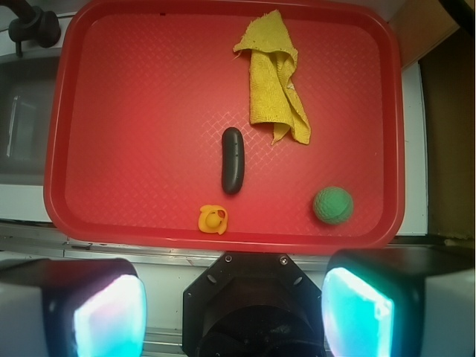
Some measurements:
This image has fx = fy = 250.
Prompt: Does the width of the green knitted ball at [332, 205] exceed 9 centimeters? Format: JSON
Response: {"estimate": false}

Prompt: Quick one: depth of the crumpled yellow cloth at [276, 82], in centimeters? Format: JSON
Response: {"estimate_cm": 27}

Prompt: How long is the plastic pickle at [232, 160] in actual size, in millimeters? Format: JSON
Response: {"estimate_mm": 74}

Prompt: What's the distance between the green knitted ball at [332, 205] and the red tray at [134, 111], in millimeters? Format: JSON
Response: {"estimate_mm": 246}

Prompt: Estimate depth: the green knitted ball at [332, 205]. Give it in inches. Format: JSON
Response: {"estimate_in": 10}

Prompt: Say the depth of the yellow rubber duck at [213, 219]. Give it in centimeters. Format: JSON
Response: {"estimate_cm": 26}

